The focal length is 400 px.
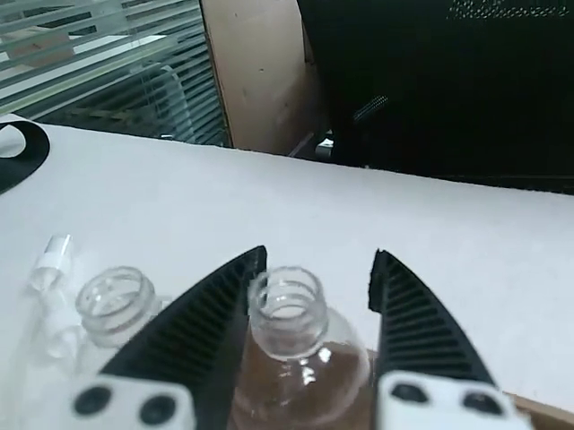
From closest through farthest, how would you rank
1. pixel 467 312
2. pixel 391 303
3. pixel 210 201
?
pixel 391 303 → pixel 467 312 → pixel 210 201

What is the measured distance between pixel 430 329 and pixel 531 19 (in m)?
0.436

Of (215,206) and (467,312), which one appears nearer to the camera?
(467,312)

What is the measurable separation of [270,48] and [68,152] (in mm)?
1097

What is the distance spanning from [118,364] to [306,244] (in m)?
0.270

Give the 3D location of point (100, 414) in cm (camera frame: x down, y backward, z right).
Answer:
(3.5, -7.1, -3.4)

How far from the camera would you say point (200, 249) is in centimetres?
35.8

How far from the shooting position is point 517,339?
0.802ft

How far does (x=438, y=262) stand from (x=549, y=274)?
0.243 feet

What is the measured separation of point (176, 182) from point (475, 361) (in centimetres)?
42.9

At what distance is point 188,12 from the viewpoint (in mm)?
1229

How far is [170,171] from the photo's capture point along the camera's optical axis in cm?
49.5

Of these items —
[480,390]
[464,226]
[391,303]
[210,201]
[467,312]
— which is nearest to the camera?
[480,390]

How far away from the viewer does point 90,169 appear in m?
0.525

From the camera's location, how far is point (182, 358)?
0.292ft

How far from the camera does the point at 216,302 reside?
10.8 centimetres

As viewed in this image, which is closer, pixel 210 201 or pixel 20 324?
pixel 20 324

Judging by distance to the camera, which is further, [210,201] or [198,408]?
[210,201]

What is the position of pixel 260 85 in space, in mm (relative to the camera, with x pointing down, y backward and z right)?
(-486, -1512, -131)

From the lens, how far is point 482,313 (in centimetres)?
26.5

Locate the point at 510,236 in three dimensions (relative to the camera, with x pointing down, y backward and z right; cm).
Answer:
(1.7, -32.6, 17.3)

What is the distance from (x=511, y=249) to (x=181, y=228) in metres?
0.286

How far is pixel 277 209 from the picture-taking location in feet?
1.322
